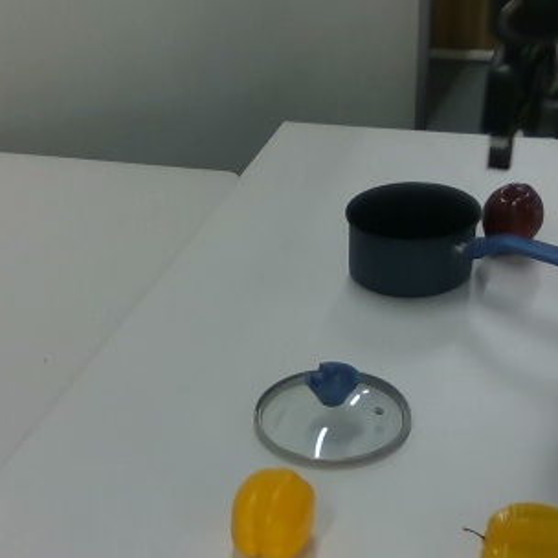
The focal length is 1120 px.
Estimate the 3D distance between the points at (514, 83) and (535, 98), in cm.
12.6
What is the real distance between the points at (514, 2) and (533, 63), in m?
0.063
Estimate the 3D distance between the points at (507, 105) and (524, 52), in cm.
4.9
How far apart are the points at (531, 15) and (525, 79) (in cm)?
6.0
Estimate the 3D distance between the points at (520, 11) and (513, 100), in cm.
7.3
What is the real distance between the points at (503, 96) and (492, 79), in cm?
1.8
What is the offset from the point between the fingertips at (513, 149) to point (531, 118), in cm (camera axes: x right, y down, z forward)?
2.3, -3.5, 1.8
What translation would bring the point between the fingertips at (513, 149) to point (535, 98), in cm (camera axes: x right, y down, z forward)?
2.2, -5.1, 0.5
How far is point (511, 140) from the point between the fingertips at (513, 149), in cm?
6.0
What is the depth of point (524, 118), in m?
1.097
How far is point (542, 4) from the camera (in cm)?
95.1
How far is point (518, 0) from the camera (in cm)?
96.0
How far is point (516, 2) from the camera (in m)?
0.958
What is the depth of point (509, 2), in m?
0.960
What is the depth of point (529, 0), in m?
0.951
